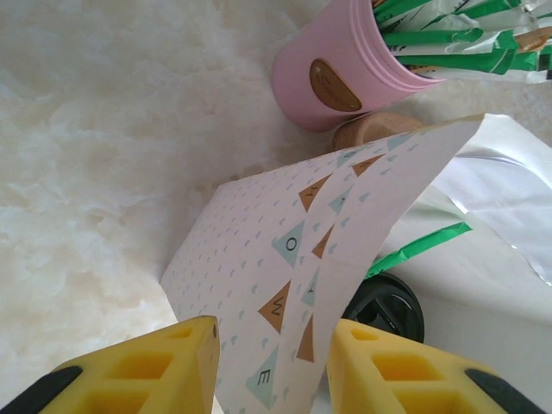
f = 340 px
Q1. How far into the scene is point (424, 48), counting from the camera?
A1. The camera is 8.1 in from point (424, 48).

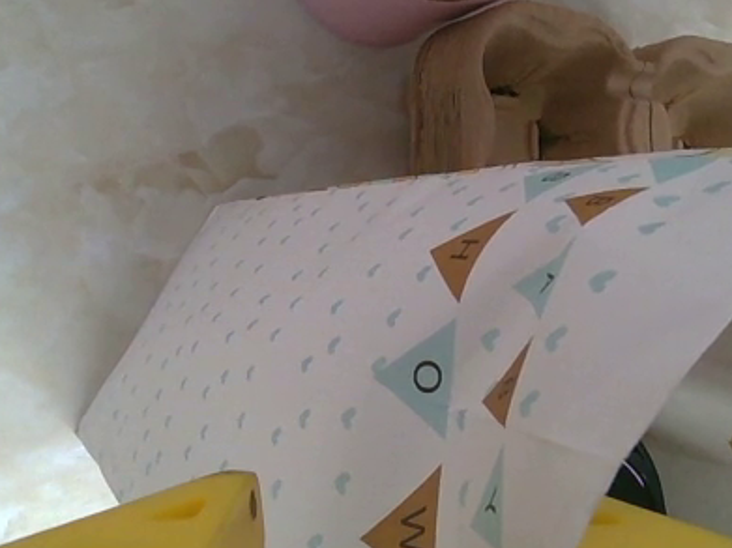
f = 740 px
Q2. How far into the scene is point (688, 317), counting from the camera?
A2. The camera is 2.8 in from point (688, 317).

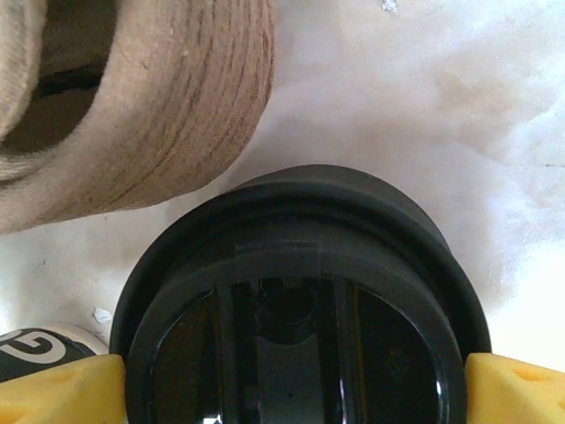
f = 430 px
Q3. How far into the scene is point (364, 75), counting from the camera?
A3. The camera is 5.1 in from point (364, 75).

